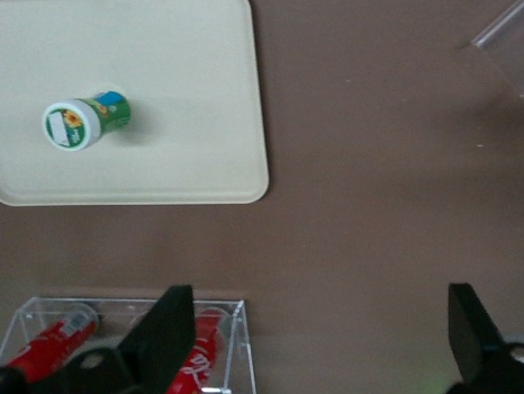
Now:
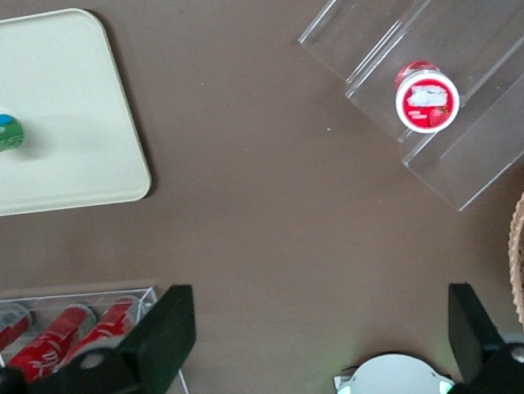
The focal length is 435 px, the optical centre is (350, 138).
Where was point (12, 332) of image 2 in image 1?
[81, 337]
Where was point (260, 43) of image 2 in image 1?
[424, 43]
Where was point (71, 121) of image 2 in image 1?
[189, 107]
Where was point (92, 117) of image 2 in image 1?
[214, 105]
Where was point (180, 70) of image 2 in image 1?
[326, 63]
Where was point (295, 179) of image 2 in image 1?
[431, 197]
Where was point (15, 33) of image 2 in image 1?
[145, 2]
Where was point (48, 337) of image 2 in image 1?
hidden
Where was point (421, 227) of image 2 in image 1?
out of view
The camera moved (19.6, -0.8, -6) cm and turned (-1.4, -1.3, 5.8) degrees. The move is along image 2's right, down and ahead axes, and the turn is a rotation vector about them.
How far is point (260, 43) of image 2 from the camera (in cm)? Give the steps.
Same point in image 1: (424, 43)
Lens distortion: small
Without the rotation = (424, 43) rotated by (1.4, 1.3, -5.8) degrees = (424, 24)
Shift in x = 424 - 260 = 164 px
Pixels from centre = 424 - 350 = 74 px
Depth = (focal length · move right - pixels from centre · move ahead) / shift = (435 · 19.6 - 74 · (-6)) / 164 = (8526 - (-444)) / 164 = 8970 / 164 = 54.7 cm
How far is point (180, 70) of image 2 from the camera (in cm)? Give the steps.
Same point in image 1: (326, 63)
Lens distortion: small
Without the rotation = (326, 63) rotated by (1.4, 1.3, -5.8) degrees = (328, 54)
Shift in x = 328 - 180 = 148 px
Pixels from centre = 328 - 350 = -22 px
Depth = (focal length · move right - pixels from centre · move ahead) / shift = (435 · 19.6 - (-22) · (-6)) / 148 = (8526 - 132) / 148 = 8394 / 148 = 56.7 cm
